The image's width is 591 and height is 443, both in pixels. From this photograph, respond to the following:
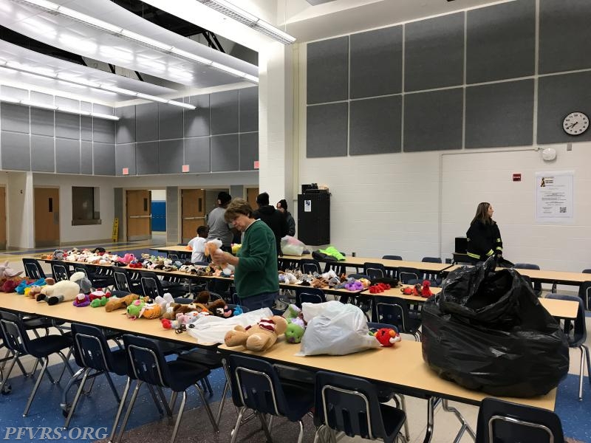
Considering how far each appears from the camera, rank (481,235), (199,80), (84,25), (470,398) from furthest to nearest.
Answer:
(199,80) → (84,25) → (481,235) → (470,398)

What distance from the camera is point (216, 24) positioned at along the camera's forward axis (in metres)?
9.02

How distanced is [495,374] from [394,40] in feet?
27.2

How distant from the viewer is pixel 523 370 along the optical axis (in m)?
2.07

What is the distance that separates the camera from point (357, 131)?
967 centimetres

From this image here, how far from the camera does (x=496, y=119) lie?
8227 millimetres

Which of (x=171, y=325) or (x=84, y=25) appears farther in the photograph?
(x=84, y=25)

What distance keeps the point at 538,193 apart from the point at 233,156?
319 inches

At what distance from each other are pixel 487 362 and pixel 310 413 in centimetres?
183

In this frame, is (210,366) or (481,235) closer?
(210,366)

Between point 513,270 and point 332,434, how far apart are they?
1457mm

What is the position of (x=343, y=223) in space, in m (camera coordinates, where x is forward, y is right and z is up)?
(9.98, 1.02, -0.04)

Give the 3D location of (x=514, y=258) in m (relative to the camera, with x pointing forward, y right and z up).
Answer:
(8.22, 3.87, -0.66)

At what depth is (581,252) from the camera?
7.61m

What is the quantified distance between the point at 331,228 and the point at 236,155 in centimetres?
442

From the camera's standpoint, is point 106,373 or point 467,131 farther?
point 467,131

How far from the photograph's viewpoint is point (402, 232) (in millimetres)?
9219

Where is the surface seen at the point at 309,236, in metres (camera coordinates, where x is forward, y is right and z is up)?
(9.93, 0.29, -0.32)

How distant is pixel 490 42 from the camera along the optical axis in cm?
825

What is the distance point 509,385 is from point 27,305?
389 cm

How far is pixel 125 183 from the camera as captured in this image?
57.0 ft

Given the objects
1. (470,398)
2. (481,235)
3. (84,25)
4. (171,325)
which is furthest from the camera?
(84,25)

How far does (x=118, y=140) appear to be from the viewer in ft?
52.5
